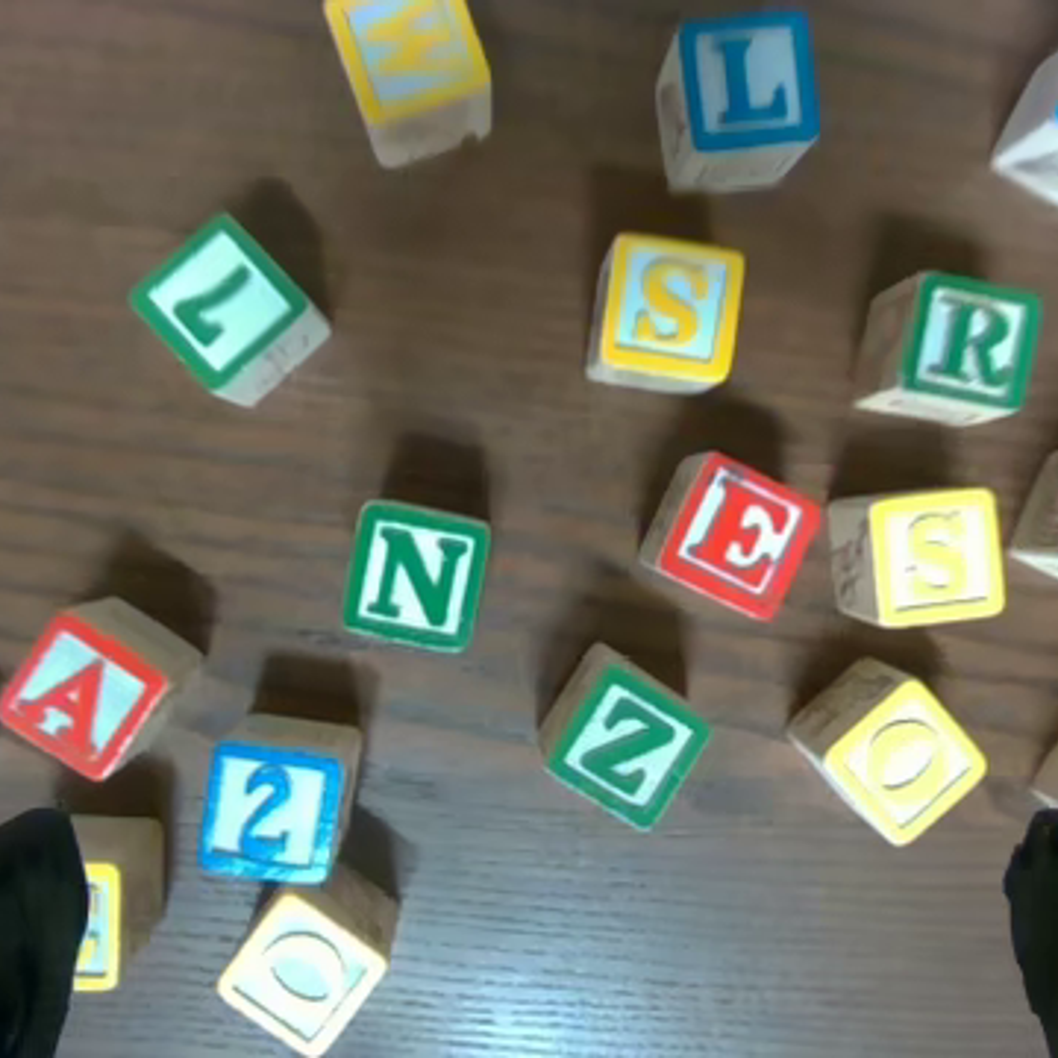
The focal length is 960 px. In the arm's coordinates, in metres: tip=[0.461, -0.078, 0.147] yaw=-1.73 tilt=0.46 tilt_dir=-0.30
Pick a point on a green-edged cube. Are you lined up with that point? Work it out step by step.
Green-edged cube: at (221, 304)
Spot straight below the gripper: (493, 661)
Offset right in the image ≈ -0.062 m
Offset up in the image ≈ 0.083 m
Image right, in the arm's axes = (cos(yaw), sin(yaw)) = (cos(-1.73), sin(-1.73)) = (-0.159, -0.987)
Image up, in the arm's axes = (-sin(yaw), cos(yaw)) = (0.987, -0.159)
Move = offset right · image right + offset up · image up = -0.062 · (-0.159, -0.987) + 0.083 · (0.987, -0.159) = (0.092, 0.048) m
Target = tip + move = (0.461, -0.078) + (0.092, 0.048) = (0.553, -0.030) m
Length of the move = √(0.092² + 0.048²) = 0.104 m
Lined up (within 0.02 m)? 0.104 ≥ 0.02, so no
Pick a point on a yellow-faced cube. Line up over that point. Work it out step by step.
Yellow-faced cube: at (665, 324)
Spot straight below the gripper: (493, 661)
Offset right in the image ≈ 0.038 m
Offset up in the image ≈ 0.080 m
Image right, in the arm's axes = (cos(yaw), sin(yaw)) = (cos(-1.73), sin(-1.73)) = (-0.159, -0.987)
Image up, in the arm's axes = (-sin(yaw), cos(yaw)) = (0.987, -0.159)
Move = offset right · image right + offset up · image up = 0.038 · (-0.159, -0.987) + 0.080 · (0.987, -0.159) = (0.073, -0.050) m
Target = tip + move = (0.461, -0.078) + (0.073, -0.050) = (0.534, -0.128) m
Length of the move = √(0.073² + (-0.050)²) = 0.088 m
Lined up already (within 0.02 m)? 0.088 ≥ 0.02, so no
